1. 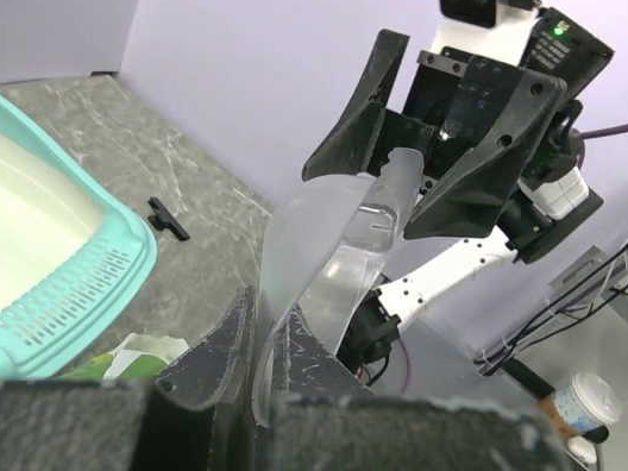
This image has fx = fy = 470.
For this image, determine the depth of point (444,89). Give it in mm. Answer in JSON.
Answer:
{"result_mm": 329}
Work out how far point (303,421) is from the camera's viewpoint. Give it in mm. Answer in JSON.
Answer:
{"result_mm": 32}
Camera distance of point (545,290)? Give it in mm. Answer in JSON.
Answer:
{"result_mm": 859}
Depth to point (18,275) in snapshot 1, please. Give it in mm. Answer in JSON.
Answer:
{"result_mm": 572}
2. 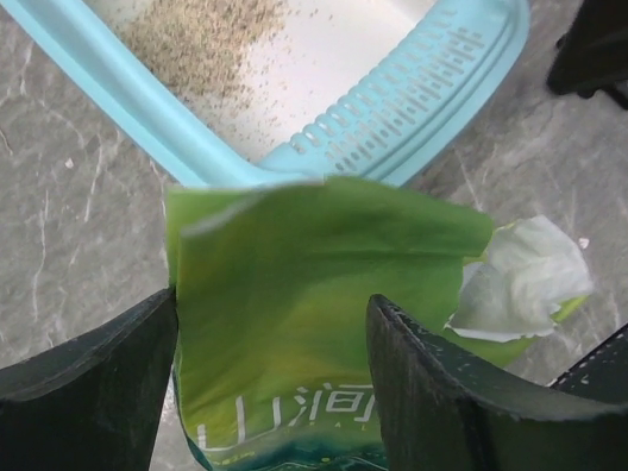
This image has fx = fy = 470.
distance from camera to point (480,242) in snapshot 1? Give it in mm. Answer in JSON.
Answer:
{"result_mm": 640}
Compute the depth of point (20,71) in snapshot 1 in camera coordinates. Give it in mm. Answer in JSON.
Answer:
{"result_mm": 842}
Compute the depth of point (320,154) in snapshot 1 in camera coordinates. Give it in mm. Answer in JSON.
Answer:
{"result_mm": 304}
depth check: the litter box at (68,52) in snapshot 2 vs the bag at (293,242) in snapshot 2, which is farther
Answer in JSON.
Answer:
{"result": "litter box"}
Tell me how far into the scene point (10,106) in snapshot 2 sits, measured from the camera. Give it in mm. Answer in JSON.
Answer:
{"result_mm": 491}
